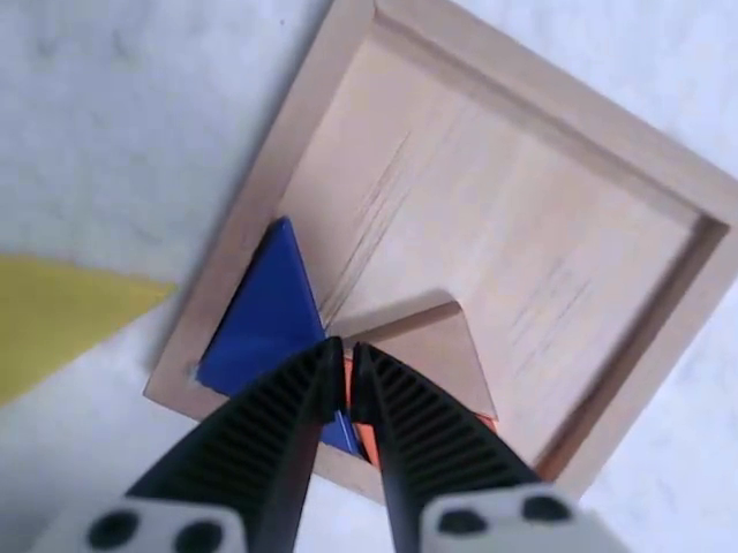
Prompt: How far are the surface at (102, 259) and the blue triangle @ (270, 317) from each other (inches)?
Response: 1.8 in

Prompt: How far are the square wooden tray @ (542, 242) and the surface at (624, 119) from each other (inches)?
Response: 1.4 in

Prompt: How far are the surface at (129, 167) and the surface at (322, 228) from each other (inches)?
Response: 2.0 in

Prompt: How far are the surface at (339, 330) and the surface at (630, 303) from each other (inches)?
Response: 3.2 in

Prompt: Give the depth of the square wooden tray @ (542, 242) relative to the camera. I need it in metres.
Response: 0.139 m

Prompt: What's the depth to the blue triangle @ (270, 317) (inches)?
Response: 5.3 in

